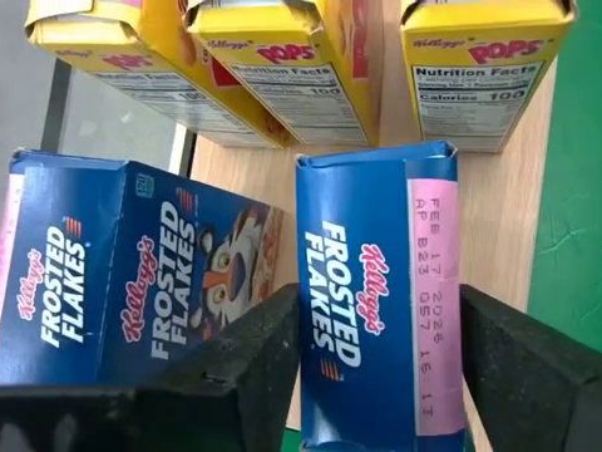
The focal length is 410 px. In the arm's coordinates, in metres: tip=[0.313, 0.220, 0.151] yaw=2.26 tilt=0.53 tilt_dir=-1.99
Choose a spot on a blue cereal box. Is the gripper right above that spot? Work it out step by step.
Blue cereal box: at (375, 195)
Spot straight below the gripper: (378, 300)
Offset right in the image ≈ 0.003 m
Offset up in the image ≈ 0.024 m
Image right, in the arm's axes = (cos(yaw), sin(yaw)) = (cos(2.26), sin(2.26)) = (-0.636, 0.772)
Image up, in the arm's axes = (-sin(yaw), cos(yaw)) = (-0.772, -0.636)
Move = offset right × image right + offset up × image up = 0.003 × (-0.636, 0.772) + 0.024 × (-0.772, -0.636) = (-0.020, -0.013) m
Goal = tip + move = (0.313, 0.220) + (-0.020, -0.013) = (0.293, 0.207) m
Distance to move = √((-0.020)² + (-0.013)²) = 0.024 m
Lined up (within 0.02 m)? 0.024 ≥ 0.02, so no
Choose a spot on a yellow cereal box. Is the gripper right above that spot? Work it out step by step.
Yellow cereal box: at (294, 45)
Spot straight below the gripper: (378, 300)
Offset right in the image ≈ -0.022 m
Offset up in the image ≈ 0.071 m
Image right, in the arm's axes = (cos(yaw), sin(yaw)) = (cos(2.26), sin(2.26)) = (-0.636, 0.772)
Image up, in the arm's axes = (-sin(yaw), cos(yaw)) = (-0.772, -0.636)
Move = offset right × image right + offset up × image up = -0.022 × (-0.636, 0.772) + 0.071 × (-0.772, -0.636) = (-0.041, -0.062) m
Goal = tip + move = (0.313, 0.220) + (-0.041, -0.062) = (0.272, 0.158) m
Distance to move = √((-0.041)² + (-0.062)²) = 0.074 m
Lined up (within 0.02 m)? 0.074 ≥ 0.02, so no
